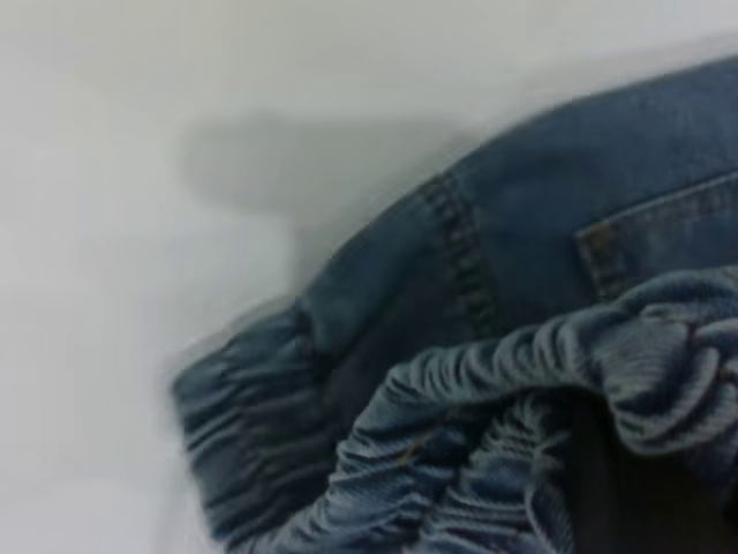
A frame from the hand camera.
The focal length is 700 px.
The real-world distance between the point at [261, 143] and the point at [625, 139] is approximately 11.4 cm.
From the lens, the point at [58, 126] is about 20.8 cm away.
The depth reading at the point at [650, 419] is 11.0 cm.
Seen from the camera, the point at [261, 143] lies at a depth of 21.6 cm.
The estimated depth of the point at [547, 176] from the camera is 22.1 cm.
